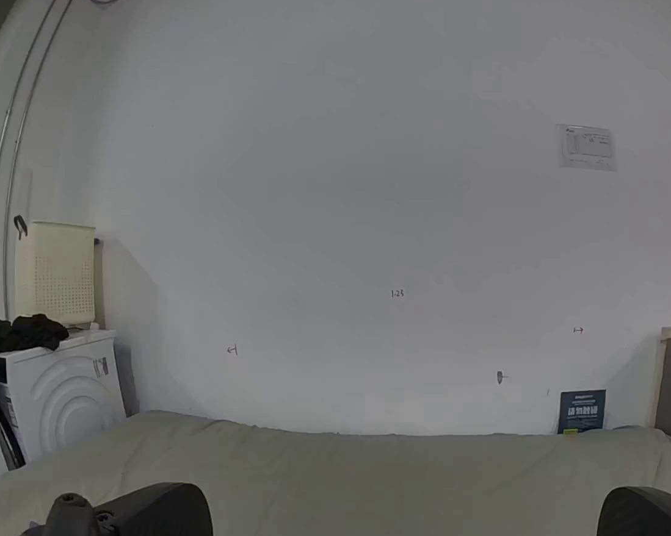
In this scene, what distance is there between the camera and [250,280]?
1.285 meters

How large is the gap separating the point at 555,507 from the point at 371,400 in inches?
27.90

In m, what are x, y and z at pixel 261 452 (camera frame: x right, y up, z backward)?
(-0.246, -0.548, -0.949)

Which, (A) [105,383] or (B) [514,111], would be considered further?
(A) [105,383]

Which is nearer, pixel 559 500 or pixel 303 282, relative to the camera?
pixel 559 500

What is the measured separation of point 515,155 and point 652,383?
0.955 meters

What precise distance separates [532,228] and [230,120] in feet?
4.035

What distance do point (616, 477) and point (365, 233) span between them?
3.431 feet

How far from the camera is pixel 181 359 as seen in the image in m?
1.382

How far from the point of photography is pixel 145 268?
1464 millimetres

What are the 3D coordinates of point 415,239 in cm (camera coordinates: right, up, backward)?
(25.8, 9.5, -111.3)

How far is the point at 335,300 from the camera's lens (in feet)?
3.878

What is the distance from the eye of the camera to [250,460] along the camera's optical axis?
0.893 metres

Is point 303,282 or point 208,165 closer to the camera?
point 303,282

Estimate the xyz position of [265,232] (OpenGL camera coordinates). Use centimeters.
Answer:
(-25.7, 13.3, -127.4)

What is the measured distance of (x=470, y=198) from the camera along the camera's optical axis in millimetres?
1067

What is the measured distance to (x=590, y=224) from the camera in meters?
0.939

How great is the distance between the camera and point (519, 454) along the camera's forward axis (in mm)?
774

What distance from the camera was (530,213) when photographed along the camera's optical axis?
3.299 feet

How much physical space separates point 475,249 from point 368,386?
1.927 feet

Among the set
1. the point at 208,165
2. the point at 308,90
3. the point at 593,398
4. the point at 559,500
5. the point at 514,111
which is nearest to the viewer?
the point at 559,500

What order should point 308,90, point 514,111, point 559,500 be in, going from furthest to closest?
point 308,90 > point 514,111 > point 559,500

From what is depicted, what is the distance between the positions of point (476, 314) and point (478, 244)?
230mm
